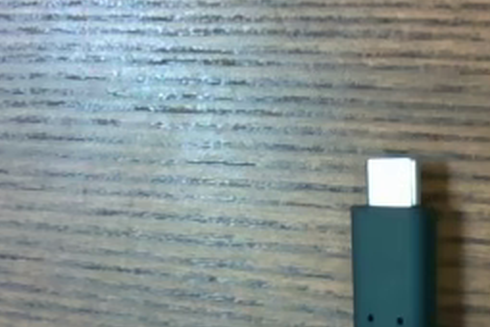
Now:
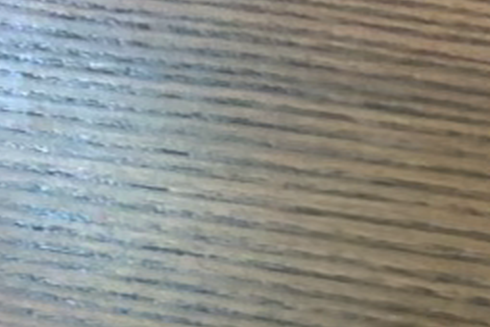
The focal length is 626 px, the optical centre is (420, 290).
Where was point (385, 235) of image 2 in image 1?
[168, 226]
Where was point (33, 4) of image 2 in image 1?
out of view
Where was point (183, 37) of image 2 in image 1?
out of view
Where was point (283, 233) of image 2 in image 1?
[88, 232]
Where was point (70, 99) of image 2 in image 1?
out of view
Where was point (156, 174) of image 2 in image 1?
out of view
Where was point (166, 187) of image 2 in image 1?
out of view
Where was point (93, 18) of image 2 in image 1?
out of view
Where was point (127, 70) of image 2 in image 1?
out of view
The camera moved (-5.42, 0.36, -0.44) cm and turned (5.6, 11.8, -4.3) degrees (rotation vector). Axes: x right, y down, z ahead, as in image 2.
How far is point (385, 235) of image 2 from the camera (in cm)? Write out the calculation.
Same point in image 1: (168, 226)
Lens distortion: small
With the camera's turn undone = (168, 226) rotated by (-5.6, -11.8, 4.3) degrees = (9, 258)
Shift in x = 9 - 385 = -376 px
Pixels from centre = 9 - 420 = -411 px
Depth = (focal length · move right - pixels from centre · move ahead) / shift = (626 · (-5.42) - (-411) · (-0.44)) / (-376) = (-3392.92 - 180.84) / (-376) = -3573.76 / (-376) = 9.5 cm
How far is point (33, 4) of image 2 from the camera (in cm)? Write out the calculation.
Same point in image 1: out of view, so can't triangulate
Depth by eye ≈ 9.4 cm
